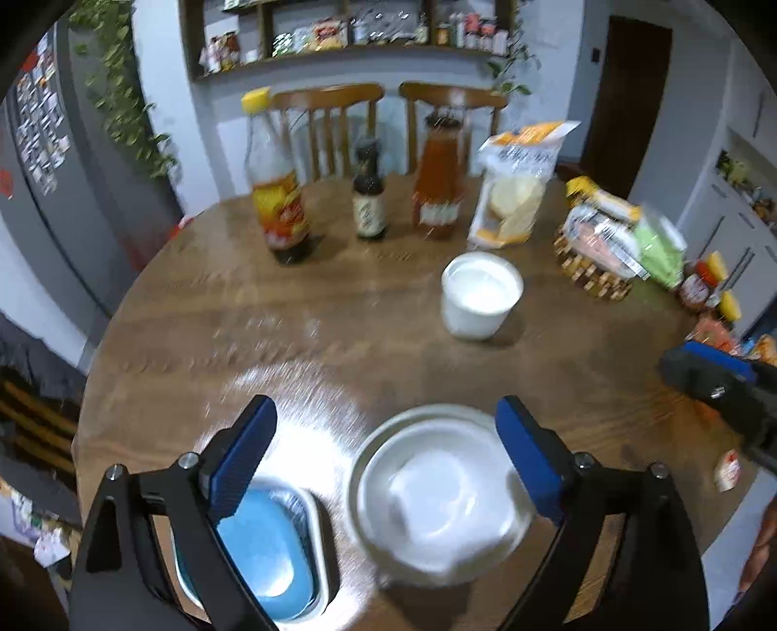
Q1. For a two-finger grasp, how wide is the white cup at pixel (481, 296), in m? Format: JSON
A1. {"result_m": 0.082}

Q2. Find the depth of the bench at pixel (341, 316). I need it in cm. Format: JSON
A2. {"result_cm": 35.5}

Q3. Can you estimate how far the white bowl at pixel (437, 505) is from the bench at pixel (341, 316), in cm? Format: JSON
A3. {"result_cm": 23.6}

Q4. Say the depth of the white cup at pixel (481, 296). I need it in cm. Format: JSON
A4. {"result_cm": 32.4}

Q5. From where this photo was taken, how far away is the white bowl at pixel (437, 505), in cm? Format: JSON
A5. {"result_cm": 21.0}

